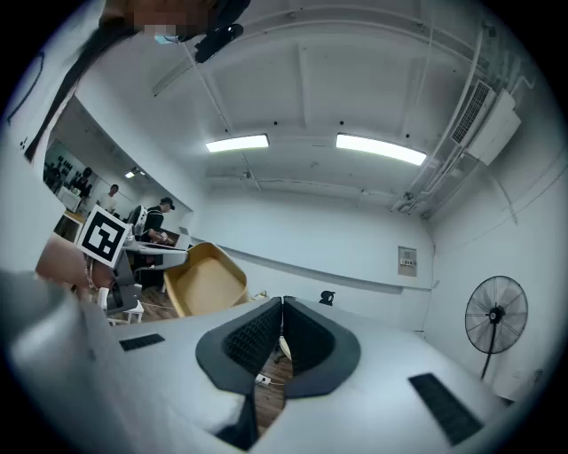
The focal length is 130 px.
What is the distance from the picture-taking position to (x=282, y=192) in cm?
309.2

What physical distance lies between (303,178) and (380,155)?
1473 mm

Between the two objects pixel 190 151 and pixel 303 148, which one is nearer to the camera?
pixel 303 148

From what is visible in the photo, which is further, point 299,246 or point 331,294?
point 299,246

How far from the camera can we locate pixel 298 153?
232.3 centimetres

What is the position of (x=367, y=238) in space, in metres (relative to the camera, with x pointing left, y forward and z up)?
(-1.594, 2.309, -0.193)

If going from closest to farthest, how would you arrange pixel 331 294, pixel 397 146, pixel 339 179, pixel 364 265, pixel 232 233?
1. pixel 397 146
2. pixel 331 294
3. pixel 364 265
4. pixel 339 179
5. pixel 232 233

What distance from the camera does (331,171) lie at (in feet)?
8.089

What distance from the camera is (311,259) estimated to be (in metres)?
2.363

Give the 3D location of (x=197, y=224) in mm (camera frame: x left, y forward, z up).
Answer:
(2343, 3214, 88)

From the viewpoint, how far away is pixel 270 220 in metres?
2.843

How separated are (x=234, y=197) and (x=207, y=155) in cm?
129.1

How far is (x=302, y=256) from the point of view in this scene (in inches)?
94.93

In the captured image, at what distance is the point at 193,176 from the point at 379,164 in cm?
416.8

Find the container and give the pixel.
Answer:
(206,279)

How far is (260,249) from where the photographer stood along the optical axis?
2616 mm

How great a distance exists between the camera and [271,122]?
75.46 inches

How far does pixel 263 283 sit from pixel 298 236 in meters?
1.141
